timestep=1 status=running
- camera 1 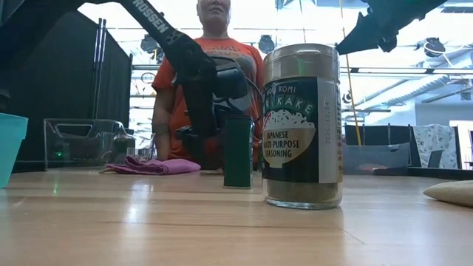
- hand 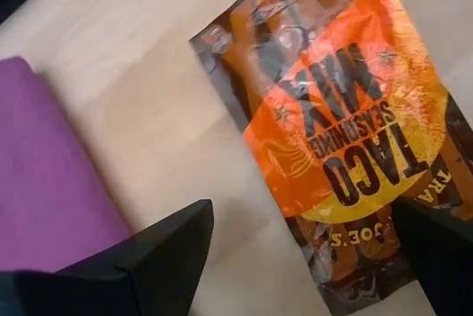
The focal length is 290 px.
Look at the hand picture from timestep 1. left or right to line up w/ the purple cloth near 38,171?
left
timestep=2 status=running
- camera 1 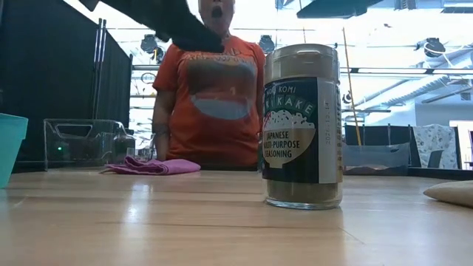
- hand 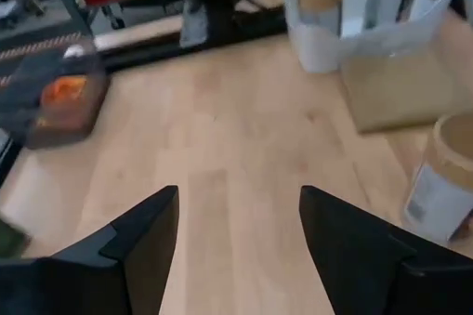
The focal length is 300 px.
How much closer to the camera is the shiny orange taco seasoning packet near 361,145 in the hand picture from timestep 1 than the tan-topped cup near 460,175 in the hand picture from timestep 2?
9.3 cm
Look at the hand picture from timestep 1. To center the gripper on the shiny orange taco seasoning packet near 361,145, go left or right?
right
